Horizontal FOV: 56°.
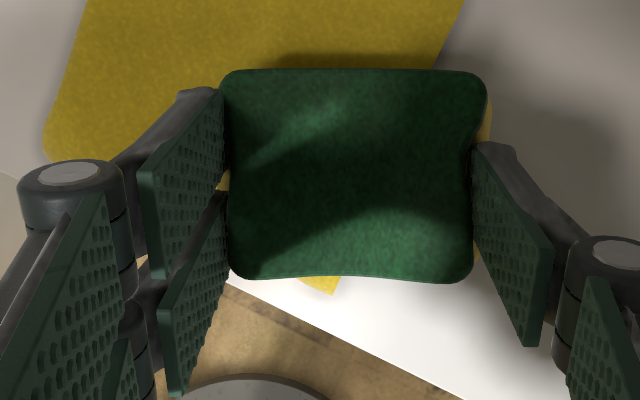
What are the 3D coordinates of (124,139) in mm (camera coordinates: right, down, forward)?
(-81, -25, 252)

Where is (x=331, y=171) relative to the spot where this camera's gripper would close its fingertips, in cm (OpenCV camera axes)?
(-0.4, -1.2, 1.6)

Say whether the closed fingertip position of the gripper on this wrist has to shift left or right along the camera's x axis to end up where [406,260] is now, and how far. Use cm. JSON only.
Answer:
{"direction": "right", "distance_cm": 1.9}

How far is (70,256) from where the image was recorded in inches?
3.64

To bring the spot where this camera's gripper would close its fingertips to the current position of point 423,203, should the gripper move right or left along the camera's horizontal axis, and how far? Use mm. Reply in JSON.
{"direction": "right", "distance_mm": 24}

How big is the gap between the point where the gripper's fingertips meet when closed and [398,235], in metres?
0.023

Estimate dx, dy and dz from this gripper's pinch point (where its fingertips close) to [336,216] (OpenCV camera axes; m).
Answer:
(-0.003, 0.003, 0.016)

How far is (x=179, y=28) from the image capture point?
0.252 metres

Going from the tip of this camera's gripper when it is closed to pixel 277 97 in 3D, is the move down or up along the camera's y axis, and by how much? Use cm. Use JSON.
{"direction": "up", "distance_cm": 3.5}

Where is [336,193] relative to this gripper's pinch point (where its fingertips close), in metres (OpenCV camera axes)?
(-0.003, -0.005, 0.016)

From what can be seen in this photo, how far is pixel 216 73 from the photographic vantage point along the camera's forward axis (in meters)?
0.251

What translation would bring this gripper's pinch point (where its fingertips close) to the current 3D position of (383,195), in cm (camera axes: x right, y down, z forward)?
(1.2, -0.4, 1.5)

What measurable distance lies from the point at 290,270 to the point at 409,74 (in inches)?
2.81

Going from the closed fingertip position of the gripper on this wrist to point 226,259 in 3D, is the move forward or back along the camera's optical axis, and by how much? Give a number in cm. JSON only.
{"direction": "forward", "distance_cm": 2.0}

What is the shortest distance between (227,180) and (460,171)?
2.94 inches

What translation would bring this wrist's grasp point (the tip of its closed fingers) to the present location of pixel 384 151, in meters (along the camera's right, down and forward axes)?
(0.012, -0.018, 0.015)

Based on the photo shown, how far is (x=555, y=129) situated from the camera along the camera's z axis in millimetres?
263

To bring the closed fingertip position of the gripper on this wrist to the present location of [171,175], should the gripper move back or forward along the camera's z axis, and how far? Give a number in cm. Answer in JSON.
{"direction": "back", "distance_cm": 4.0}

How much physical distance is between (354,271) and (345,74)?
0.063 metres

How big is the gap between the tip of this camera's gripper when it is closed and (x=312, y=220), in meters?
0.018
